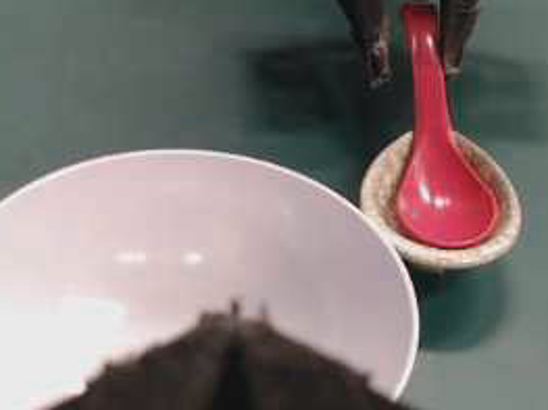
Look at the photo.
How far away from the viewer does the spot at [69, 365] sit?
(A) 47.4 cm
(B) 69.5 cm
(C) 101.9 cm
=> (A) 47.4 cm
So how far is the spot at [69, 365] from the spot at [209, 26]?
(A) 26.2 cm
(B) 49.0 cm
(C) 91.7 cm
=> (A) 26.2 cm
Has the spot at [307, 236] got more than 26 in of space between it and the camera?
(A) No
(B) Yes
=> (A) No
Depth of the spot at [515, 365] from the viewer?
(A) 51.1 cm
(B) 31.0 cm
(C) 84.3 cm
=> (A) 51.1 cm
